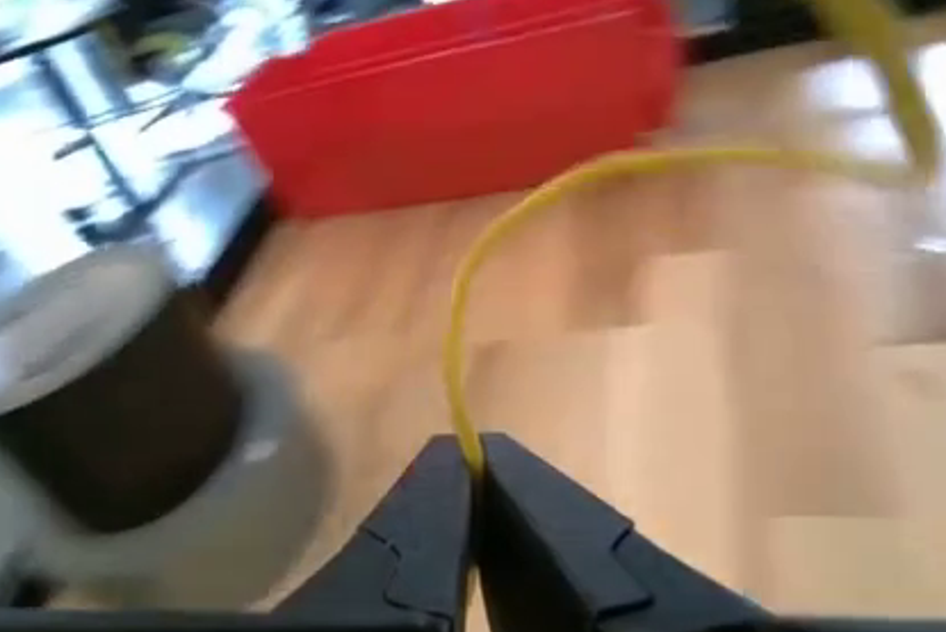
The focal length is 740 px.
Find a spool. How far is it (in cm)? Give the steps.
Location: (96, 389)
Opposite edges: (23, 473), (194, 305)
Apparent size = √((194 − 23)² + (473 − 305)²) = 240 px
Physical size ≈ 9.1 cm
Distance from the camera = focal length × physical size ÷ apparent size = 740 × 9.1 ÷ 240 = 28.1 cm
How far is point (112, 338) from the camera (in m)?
0.268
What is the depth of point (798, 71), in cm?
48.7
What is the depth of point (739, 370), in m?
0.318
